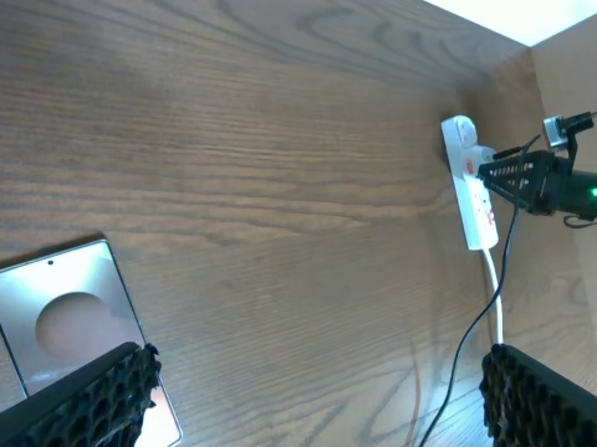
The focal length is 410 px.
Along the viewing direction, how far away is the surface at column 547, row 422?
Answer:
The camera is 2.8 inches from the surface at column 547, row 422.
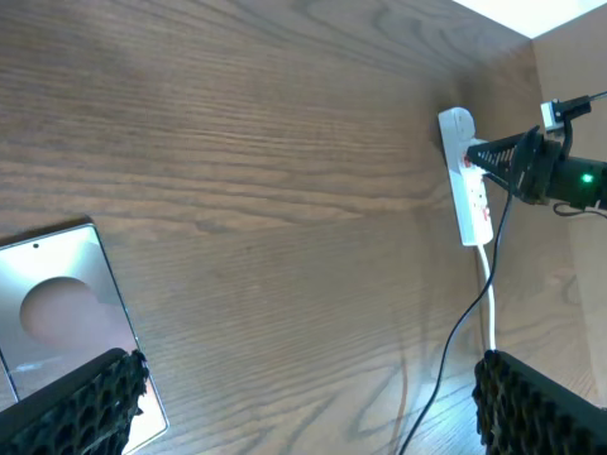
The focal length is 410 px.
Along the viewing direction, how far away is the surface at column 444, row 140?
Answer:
The camera is 24.0 inches from the surface at column 444, row 140.
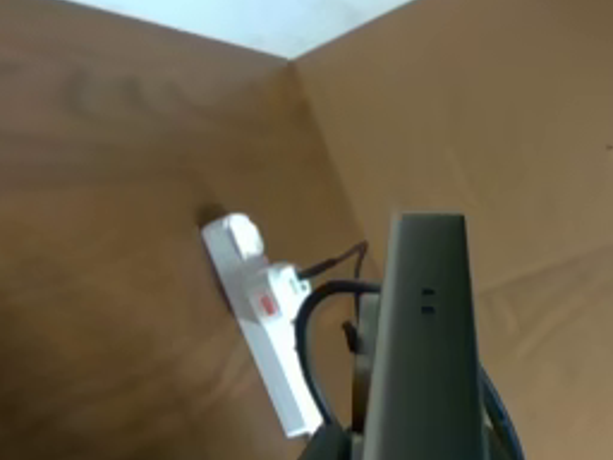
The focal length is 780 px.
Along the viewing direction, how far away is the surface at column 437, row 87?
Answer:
The camera is 41.6 inches from the surface at column 437, row 87.
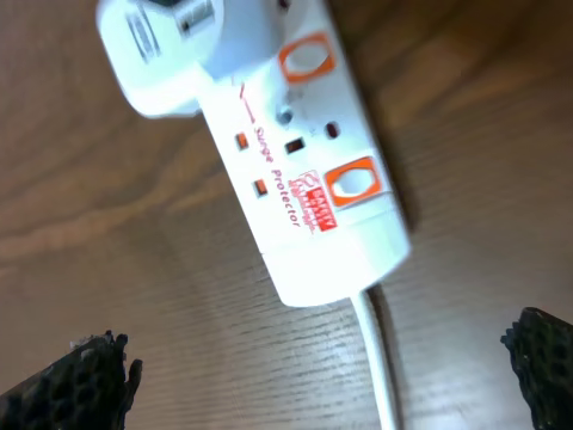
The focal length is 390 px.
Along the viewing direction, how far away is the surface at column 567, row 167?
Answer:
The camera is 6.0 inches from the surface at column 567, row 167.
